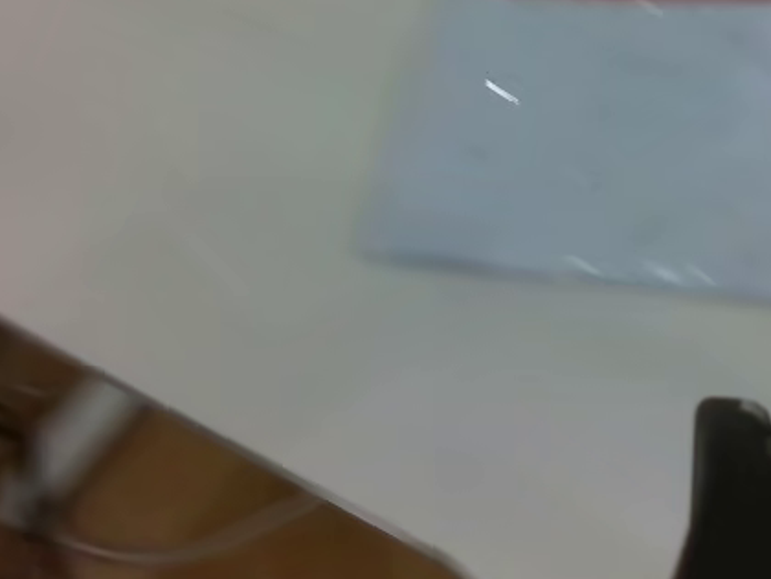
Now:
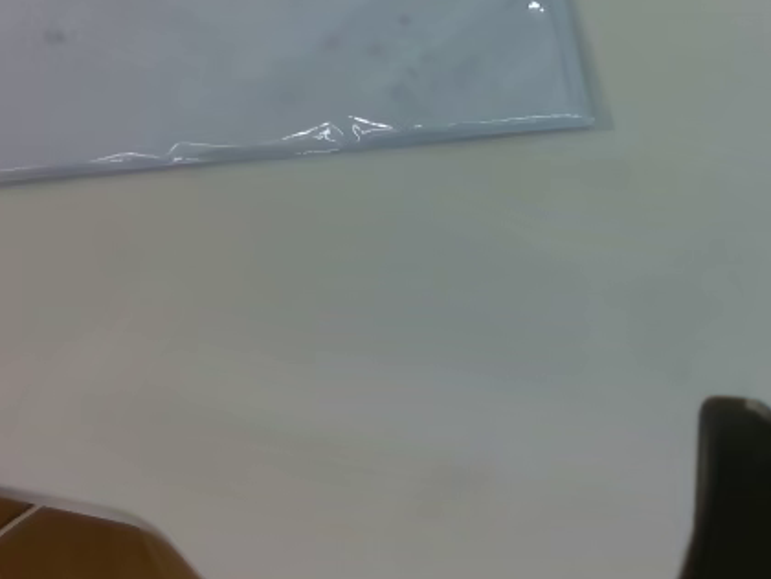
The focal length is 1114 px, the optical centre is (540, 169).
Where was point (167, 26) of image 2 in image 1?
[566, 157]
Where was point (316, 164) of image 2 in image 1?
[664, 303]
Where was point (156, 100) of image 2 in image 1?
[546, 218]
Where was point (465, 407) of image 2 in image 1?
hidden
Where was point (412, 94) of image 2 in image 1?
[757, 260]
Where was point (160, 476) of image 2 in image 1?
[493, 538]
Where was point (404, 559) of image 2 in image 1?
out of view
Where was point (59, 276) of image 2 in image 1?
[447, 348]
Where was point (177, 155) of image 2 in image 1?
[554, 268]
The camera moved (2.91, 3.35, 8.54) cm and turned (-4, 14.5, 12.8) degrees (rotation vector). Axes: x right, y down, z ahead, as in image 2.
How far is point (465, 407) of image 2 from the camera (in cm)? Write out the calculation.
In image 1: hidden, so can't triangulate
Depth ≈ 47.7 cm
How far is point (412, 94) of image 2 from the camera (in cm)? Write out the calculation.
In image 1: (757, 260)
Lens distortion: small
Without the rotation = (757, 260) rotated by (4, -14.5, -12.8) degrees = (480, 163)
Shift in y = 163 - 94 = 69 px
Pixels from centre = 163 - 169 = -6 px
Depth = (focal length × move down - pixels from centre × move ahead) / shift = (1114 × 3.35 - (-6) × 8.54) / 69 = (3731.9 - (-51.24)) / 69 = 3783.14 / 69 = 54.8 cm
